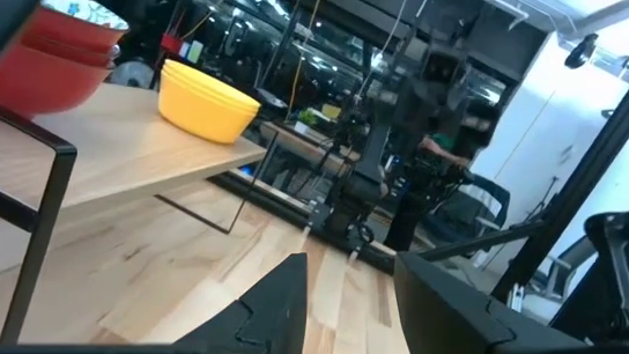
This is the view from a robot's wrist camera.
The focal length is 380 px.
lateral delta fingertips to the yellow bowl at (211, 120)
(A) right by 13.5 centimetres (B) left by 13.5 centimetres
B
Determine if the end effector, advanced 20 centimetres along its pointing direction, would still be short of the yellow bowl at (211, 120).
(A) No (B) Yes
B
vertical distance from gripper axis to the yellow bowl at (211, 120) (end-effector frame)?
Up by 0.2 centimetres.
